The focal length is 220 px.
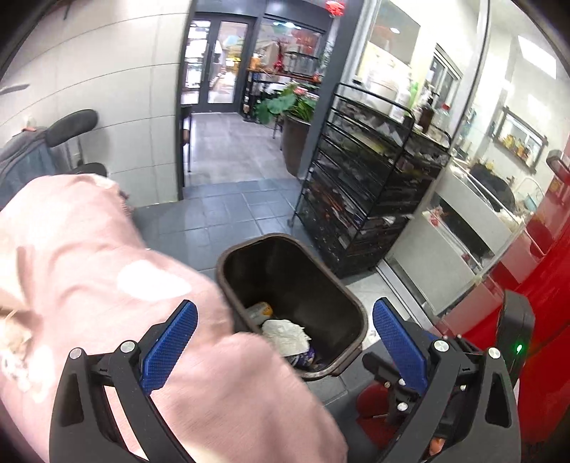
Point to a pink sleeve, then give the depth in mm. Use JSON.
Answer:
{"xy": [107, 285], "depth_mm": 138}

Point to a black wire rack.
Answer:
(360, 185)

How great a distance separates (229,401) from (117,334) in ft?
0.301

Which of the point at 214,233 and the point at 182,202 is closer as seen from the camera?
the point at 214,233

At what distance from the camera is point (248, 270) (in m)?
0.510

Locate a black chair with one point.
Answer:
(71, 125)

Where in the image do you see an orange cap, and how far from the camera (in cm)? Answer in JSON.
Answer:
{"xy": [268, 310], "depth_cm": 61.6}

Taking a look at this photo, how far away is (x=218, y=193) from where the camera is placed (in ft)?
4.746

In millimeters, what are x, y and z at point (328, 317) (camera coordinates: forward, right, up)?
(477, 98, -181)

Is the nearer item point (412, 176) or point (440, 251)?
point (412, 176)

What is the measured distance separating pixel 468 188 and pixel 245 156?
6.980 feet

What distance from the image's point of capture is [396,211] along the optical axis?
33.61 inches

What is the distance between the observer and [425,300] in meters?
1.004

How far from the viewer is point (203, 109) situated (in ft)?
11.147

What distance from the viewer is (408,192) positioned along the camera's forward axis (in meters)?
0.790

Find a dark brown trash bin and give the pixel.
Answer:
(228, 271)

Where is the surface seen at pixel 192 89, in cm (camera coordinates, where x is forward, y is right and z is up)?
(303.0, -170.0, 272.0)

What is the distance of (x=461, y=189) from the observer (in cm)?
74.4

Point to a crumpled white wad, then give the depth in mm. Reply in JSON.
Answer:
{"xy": [287, 333], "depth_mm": 540}

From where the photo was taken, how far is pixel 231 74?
312.5 centimetres

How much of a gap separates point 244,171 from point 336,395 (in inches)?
76.13

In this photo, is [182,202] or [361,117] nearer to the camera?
[361,117]

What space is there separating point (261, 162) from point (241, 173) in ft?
1.255
